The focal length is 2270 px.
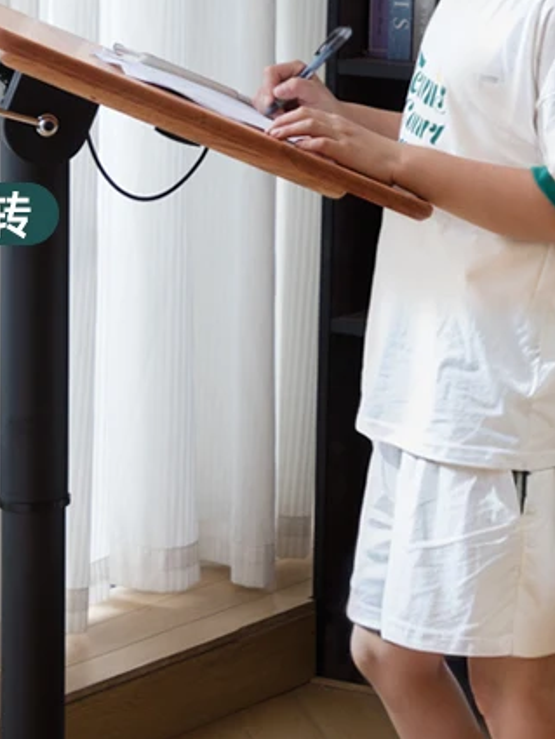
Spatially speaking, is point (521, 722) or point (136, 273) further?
point (136, 273)

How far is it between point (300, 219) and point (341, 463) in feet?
1.14

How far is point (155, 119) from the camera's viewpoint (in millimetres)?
1778

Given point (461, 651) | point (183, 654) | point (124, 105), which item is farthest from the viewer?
point (183, 654)

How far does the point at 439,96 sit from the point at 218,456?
118 cm

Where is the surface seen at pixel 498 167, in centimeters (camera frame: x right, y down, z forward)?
(19, -17, 196)

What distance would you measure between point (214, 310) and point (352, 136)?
1205 mm

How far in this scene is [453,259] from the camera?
205 cm

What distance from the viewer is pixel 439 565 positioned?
2.07 metres

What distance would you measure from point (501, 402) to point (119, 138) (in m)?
1.05

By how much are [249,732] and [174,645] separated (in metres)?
0.16

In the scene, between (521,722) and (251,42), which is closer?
(521,722)

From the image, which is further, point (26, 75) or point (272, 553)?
point (272, 553)

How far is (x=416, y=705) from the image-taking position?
220 centimetres

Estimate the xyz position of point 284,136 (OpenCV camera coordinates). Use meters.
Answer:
(0.01, -0.19, 1.89)

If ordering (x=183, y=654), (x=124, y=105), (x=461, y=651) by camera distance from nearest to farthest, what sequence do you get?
(x=124, y=105)
(x=461, y=651)
(x=183, y=654)

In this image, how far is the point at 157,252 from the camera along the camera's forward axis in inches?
116

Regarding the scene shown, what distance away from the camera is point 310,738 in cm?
297

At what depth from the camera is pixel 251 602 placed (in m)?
3.13

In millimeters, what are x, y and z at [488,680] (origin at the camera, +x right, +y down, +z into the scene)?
(200, 295, 2158)

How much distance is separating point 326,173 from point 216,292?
1.28 meters

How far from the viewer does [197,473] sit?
3159mm

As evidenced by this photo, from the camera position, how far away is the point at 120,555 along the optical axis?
308 centimetres
